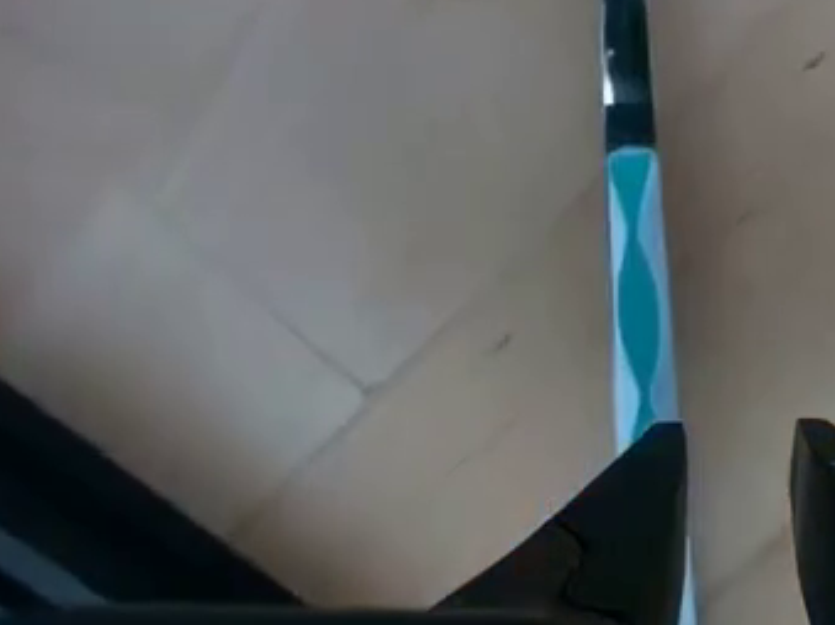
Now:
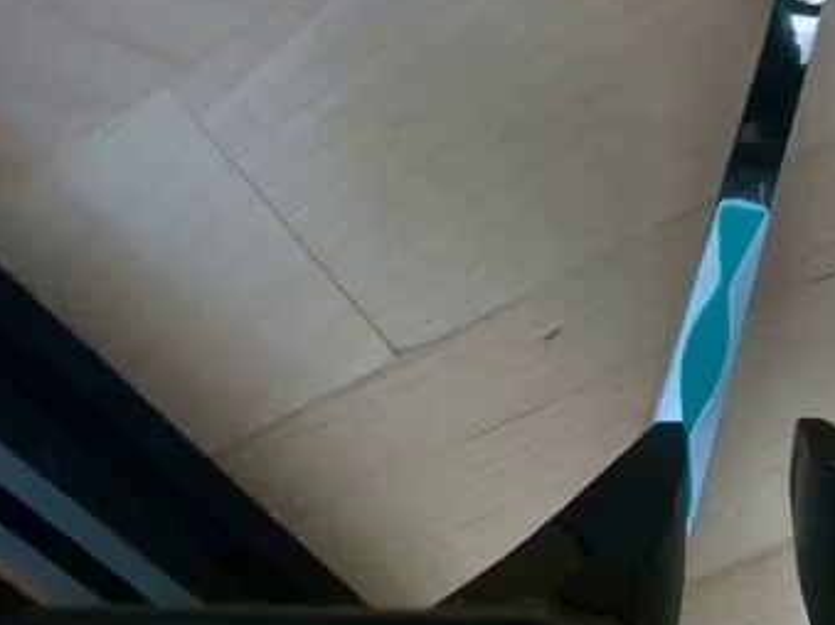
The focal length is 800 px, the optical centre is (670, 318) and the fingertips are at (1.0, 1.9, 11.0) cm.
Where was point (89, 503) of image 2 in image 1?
[104, 588]
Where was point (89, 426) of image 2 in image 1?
[103, 520]
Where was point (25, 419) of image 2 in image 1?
[37, 515]
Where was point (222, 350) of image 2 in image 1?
[214, 427]
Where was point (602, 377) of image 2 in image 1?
[558, 374]
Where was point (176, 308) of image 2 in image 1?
[166, 394]
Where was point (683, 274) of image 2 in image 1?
[598, 244]
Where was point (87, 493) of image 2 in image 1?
[101, 579]
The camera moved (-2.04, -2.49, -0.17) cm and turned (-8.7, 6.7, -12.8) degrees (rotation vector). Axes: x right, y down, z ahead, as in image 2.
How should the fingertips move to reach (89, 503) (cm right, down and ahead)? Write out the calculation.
Match in image 1: (104, 588)
Lens distortion: small
Without the rotation = (104, 588) rotated by (8.7, -6.7, 12.8) degrees = (-67, 329)
Disparity in y = 329 - 503 = -174 px
Pixels from centre = 329 - 318 = 11 px
Depth = (focal length * move down - pixels from centre * move ahead) / disparity = (800 * (-2.49) - 11 * (-0.17)) / (-174) = (-1992 - (-1.87)) / (-174) = -1990.13 / (-174) = 11.4 cm
Right of the camera = (x - centre x) * depth / focal length = (89 - 670) * 11.4 / 800 = -8.3 cm
Down from the camera = (y - centre y) * depth / focal length = (503 - 318) * 11.4 / 800 = 2.6 cm
From the fingertips = (right, down, depth) - fingertips = (-8.3, 2.6, 11.4) - (1.0, 1.9, 11.0) = (-9.3, 0.7, 0.4) cm
If I closed now, would that point be between the fingertips? no
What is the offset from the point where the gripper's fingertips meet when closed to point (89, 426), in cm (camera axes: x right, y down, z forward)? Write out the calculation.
Match in image 1: (103, 520)
Lens distortion: small
Without the rotation = (103, 520) rotated by (8.7, -6.7, 12.8) degrees = (-61, 258)
Disparity in y = 258 - 426 = -168 px
Pixels from centre = 258 - 318 = -60 px
Depth = (focal length * move down - pixels from centre * move ahead) / disparity = (800 * (-2.49) - (-60) * (-0.17)) / (-168) = (-1992 - 10.2) / (-168) = -2002.2 / (-168) = 11.9 cm
Right of the camera = (x - centre x) * depth / focal length = (89 - 670) * 11.9 / 800 = -8.6 cm
Down from the camera = (y - centre y) * depth / focal length = (426 - 318) * 11.9 / 800 = 1.6 cm
From the fingertips = (right, down, depth) - fingertips = (-8.6, 1.6, 11.9) - (1.0, 1.9, 11.0) = (-9.6, -0.3, 0.9) cm
If I closed now, would that point be between the fingertips? no
